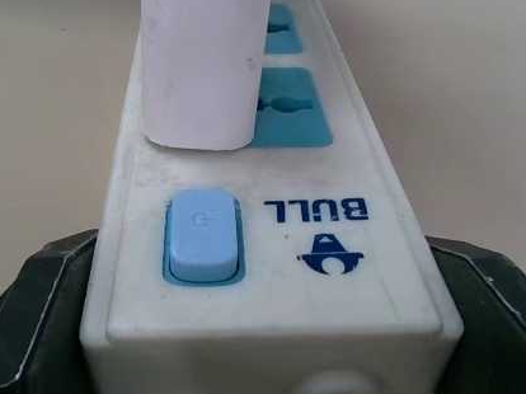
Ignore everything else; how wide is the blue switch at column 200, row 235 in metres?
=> 0.011
